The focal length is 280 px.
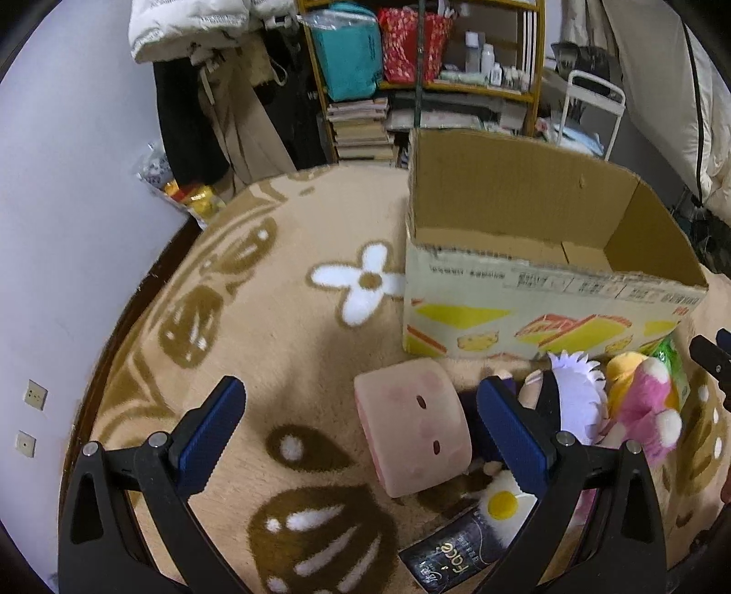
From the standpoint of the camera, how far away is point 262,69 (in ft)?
2.073

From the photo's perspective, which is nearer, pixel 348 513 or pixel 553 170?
pixel 348 513

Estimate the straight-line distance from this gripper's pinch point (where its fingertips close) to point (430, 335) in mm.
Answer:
63

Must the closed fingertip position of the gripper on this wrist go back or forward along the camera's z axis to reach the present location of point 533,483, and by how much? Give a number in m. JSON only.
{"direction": "back", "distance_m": 0.075}

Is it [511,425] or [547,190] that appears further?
[547,190]

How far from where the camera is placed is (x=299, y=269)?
10.66 inches

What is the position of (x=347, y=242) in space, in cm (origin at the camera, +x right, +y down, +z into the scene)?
(-1.4, -5.7, 28.4)

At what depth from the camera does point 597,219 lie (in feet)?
0.692

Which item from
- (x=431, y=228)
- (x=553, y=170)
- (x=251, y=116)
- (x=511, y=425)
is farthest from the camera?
(x=251, y=116)

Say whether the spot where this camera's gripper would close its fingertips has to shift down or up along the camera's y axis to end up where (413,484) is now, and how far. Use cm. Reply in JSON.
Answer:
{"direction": "down", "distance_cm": 6.4}

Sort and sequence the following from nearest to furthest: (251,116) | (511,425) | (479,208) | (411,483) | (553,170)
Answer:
(511,425), (411,483), (553,170), (479,208), (251,116)

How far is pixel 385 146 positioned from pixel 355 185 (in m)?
0.624

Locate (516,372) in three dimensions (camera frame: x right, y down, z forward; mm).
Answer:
(118, 56, 186)

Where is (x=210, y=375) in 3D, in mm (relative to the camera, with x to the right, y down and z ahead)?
(-136, 69, 221)

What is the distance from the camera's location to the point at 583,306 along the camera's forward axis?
0.408ft

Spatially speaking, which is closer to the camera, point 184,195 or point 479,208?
point 479,208

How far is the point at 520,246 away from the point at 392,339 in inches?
6.58

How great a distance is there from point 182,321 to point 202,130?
72.6 centimetres

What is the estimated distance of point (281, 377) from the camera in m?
0.207

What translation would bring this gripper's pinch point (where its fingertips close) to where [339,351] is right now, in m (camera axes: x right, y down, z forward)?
(-0.017, 0.006, 0.083)

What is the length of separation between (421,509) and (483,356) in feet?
0.387

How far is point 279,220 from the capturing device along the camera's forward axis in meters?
0.323

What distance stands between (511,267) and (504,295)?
0.073 feet

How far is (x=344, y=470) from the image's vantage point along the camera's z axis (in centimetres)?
16.4

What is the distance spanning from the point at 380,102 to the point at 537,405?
884 mm

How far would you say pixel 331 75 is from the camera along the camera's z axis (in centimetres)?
63.2

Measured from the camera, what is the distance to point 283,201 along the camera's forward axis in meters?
0.363
